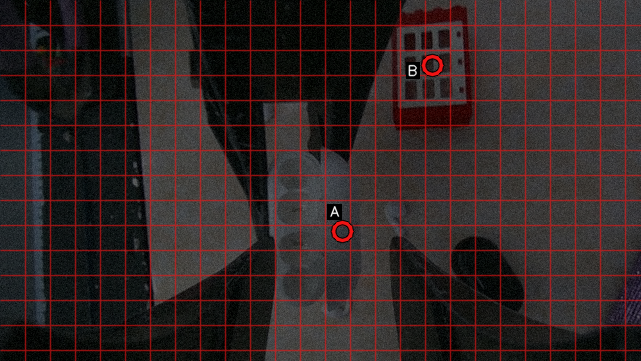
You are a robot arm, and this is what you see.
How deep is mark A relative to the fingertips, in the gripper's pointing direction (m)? ~0.008 m.
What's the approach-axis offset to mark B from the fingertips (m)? ~0.213 m.
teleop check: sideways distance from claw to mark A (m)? Right: 0.004 m.
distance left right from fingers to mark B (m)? Right: 0.078 m.
